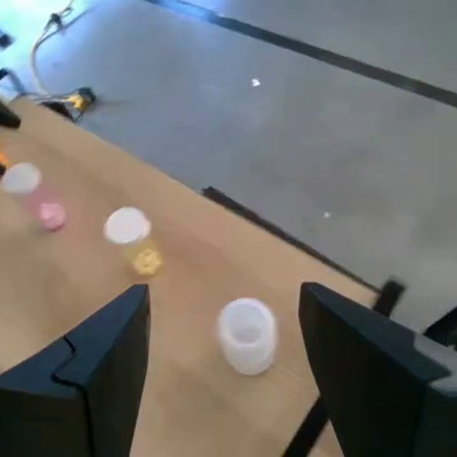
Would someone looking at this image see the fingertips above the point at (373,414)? Yes.
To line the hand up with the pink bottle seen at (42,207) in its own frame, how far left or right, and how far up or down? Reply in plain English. In the tool frame, pointing the fingers straight at the pink bottle seen at (42,207) calls for a shift of 13.6 centimeters to the left and 4.8 centimeters down.
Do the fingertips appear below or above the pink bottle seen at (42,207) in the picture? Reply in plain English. In the picture, the fingertips are below the pink bottle seen at (42,207).
